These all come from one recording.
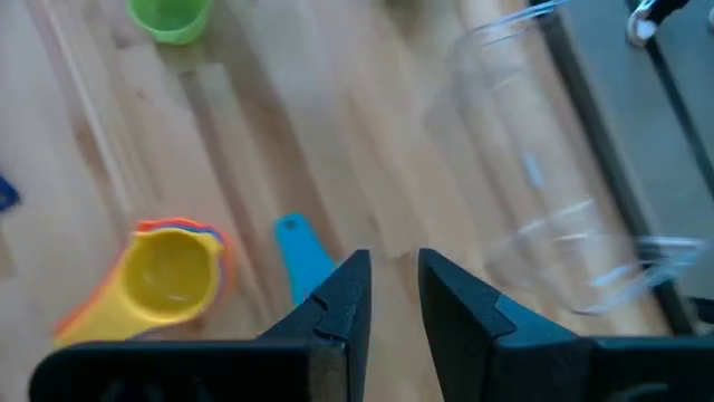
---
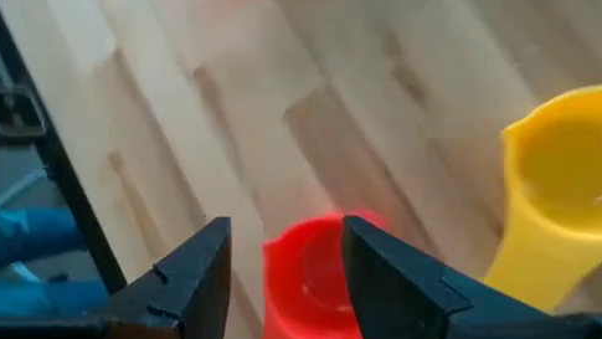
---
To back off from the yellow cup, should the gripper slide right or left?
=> Left.
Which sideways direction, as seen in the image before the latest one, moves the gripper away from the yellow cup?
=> Right.
